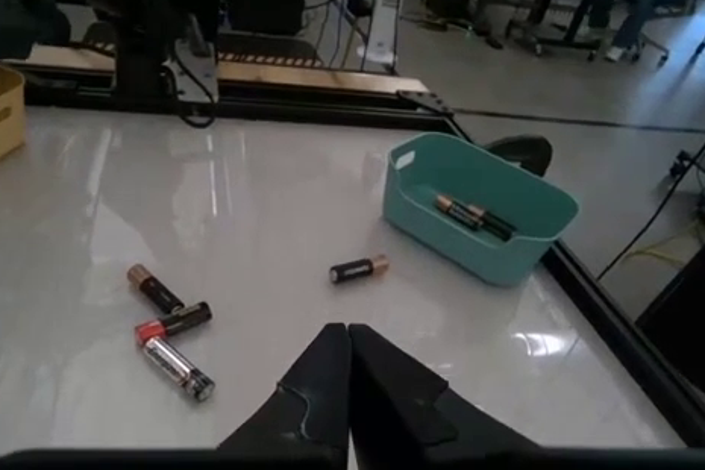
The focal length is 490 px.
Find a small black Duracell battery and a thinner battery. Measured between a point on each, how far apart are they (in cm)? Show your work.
Small black Duracell battery: at (364, 267), depth ≈ 38.4 cm
Thinner battery: at (190, 317), depth ≈ 31.9 cm
Difference in the image plane ≈ 12.6 cm
Depth difference = 38.4 − 31.9 = 6.5 cm
Straight-line distance = √(difference in the image plane² + depth difference²) = √(12.6² + 6.5²) = 14.2 cm
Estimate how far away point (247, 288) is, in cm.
36.3
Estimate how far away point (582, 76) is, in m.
3.850
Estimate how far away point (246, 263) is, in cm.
38.5
